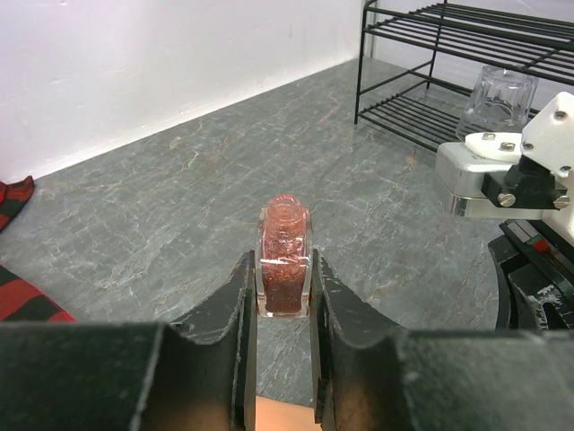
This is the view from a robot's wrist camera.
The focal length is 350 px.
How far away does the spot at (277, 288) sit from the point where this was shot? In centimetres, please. 12.7 cm.
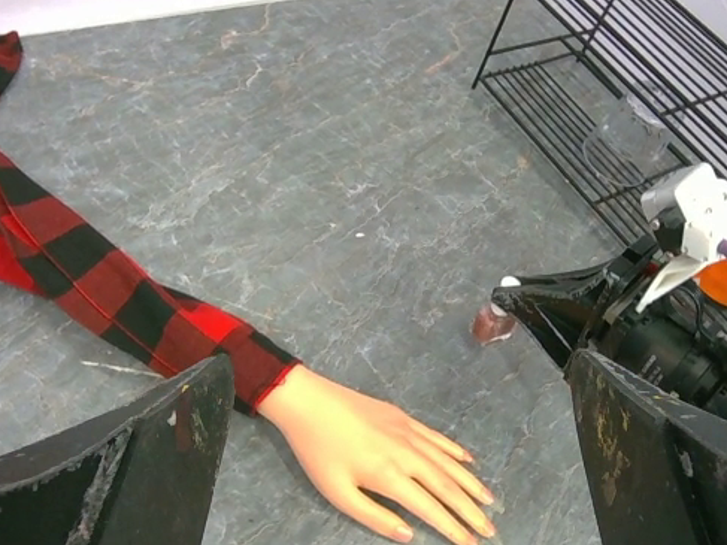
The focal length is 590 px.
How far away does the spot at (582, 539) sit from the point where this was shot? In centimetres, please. 43.3 cm.
